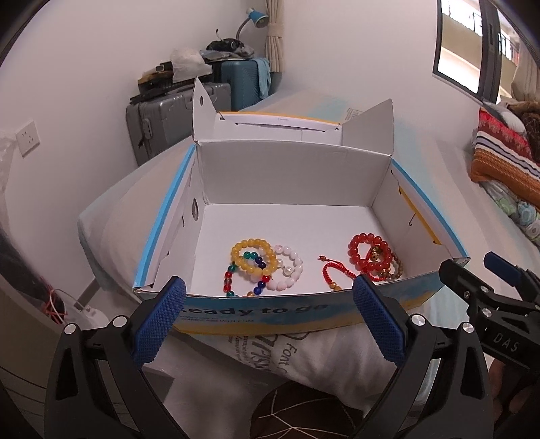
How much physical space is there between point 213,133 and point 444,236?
20.07 inches

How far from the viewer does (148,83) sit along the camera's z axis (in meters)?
0.580

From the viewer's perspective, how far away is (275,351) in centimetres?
22.5

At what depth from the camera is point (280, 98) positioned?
0.980 metres

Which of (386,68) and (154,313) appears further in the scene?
(386,68)

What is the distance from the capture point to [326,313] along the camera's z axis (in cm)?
17.0

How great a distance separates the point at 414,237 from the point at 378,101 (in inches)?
45.13

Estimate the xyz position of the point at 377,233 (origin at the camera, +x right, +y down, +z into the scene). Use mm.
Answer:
(194, 19, 336)

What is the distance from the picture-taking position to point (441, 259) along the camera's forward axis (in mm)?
201

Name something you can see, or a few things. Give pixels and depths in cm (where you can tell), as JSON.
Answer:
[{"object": "wall socket", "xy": [29, 138]}, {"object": "floor", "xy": [215, 389], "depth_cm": 52.9}, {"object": "yellow bead bracelet", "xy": [252, 255]}, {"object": "red cord bracelet", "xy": [332, 274]}, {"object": "brown bead bracelet", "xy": [395, 267]}, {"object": "red bead bracelet", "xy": [368, 253]}]

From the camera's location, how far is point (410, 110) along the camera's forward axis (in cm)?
91.9

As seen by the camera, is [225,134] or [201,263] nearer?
[201,263]

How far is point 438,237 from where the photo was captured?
0.684 ft

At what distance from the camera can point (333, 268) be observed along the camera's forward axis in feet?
0.920

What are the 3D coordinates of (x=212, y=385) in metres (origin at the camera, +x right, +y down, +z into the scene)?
(-0.197, 0.568, 0.541)

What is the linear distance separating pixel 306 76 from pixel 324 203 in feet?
3.771

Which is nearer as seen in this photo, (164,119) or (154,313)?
(154,313)

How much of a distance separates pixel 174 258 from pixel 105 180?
2.538ft
